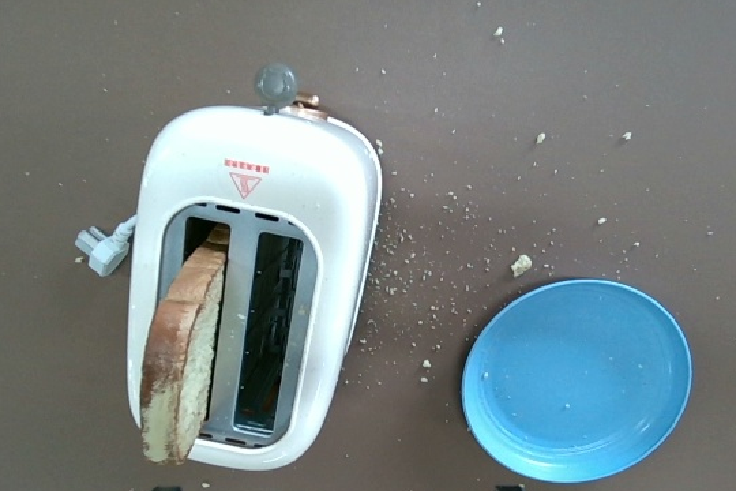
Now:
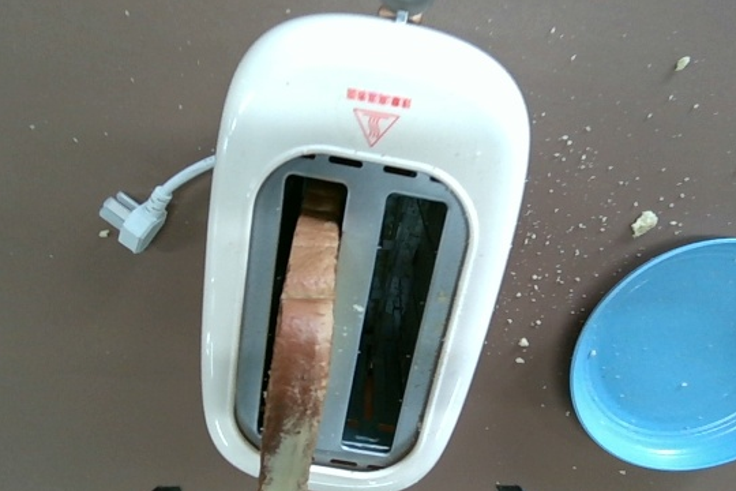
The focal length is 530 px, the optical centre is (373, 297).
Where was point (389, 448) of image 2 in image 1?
[271, 430]
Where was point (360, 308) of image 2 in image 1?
[242, 317]
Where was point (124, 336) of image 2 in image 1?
[92, 346]
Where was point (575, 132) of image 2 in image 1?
[459, 190]
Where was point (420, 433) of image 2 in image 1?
[291, 416]
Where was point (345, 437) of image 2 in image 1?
[238, 420]
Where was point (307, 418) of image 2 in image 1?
[169, 381]
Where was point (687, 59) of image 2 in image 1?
[544, 135]
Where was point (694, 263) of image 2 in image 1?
[564, 300]
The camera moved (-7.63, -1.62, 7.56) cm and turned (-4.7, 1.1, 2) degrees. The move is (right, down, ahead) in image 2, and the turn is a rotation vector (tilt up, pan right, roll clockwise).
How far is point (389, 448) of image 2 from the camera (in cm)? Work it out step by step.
In image 1: (271, 430)
Lens distortion: small
With the camera's turn undone = (271, 430) rotated by (4.7, -1.1, -2) degrees = (266, 389)
Parallax in x = 266 - 389 = -123 px
Pixels from centre = 266 - 373 = -107 px
Depth = (focal length * move right - pixels from centre * move ahead) / parallax = (530 * (-7.63) - (-107) * 7.56) / (-123) = (-4043.9 - (-808.92)) / (-123) = -3234.98 / (-123) = 26.3 cm
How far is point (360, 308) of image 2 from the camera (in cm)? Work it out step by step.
In image 1: (242, 317)
Lens distortion: small
With the camera's turn undone = (242, 317) rotated by (4.7, -1.1, -2) degrees = (231, 278)
Parallax in x = 231 - 360 = -129 px
Pixels from centre = 231 - 373 = -142 px
Depth = (focal length * move right - pixels from centre * move ahead) / parallax = (530 * (-7.63) - (-142) * 7.56) / (-129) = (-4043.9 - (-1073.52)) / (-129) = -2970.38 / (-129) = 23.0 cm
